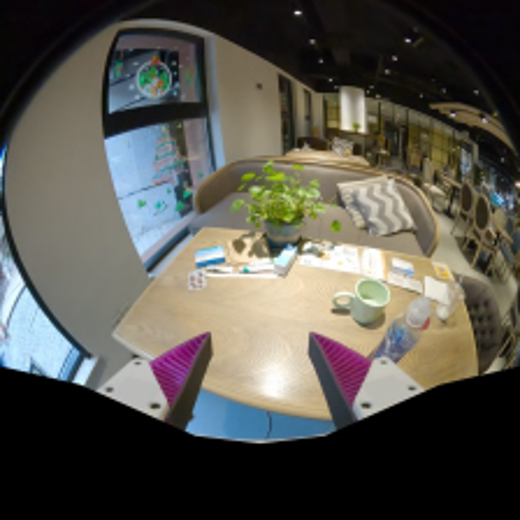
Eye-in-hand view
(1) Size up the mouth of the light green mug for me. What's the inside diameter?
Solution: 9.2 cm.
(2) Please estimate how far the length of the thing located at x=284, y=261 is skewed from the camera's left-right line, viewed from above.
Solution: 63 deg.
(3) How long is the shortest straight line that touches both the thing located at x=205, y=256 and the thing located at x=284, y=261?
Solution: 17.9 cm.
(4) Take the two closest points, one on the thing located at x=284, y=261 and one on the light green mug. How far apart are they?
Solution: 16.6 cm.
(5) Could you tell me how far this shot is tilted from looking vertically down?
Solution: 51 deg.
